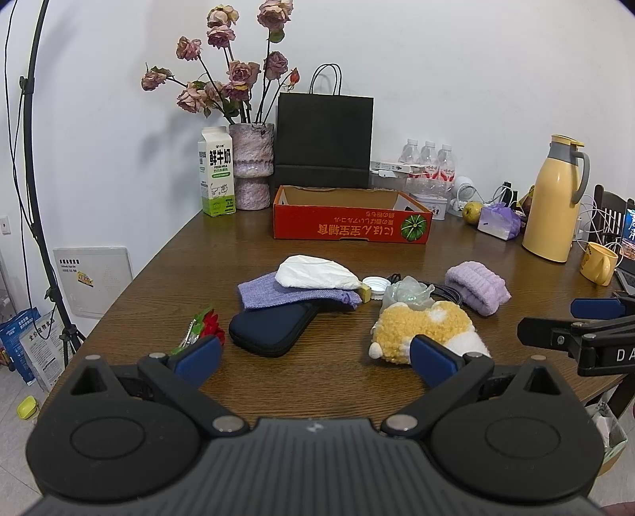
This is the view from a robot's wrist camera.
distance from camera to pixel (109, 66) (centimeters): 65
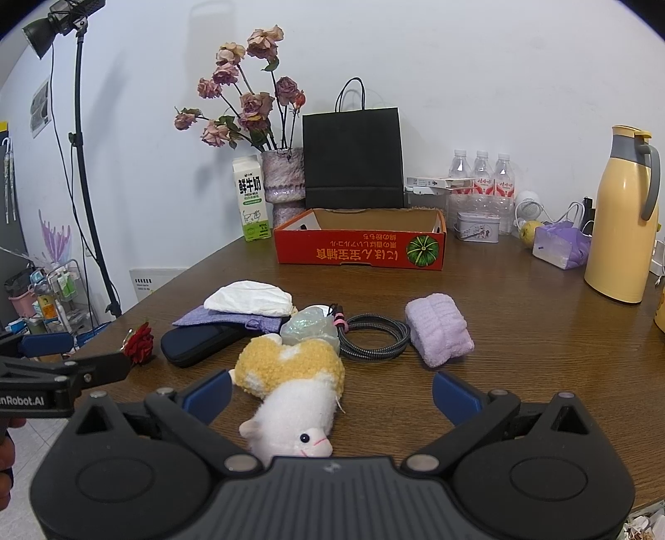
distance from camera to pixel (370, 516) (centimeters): 4
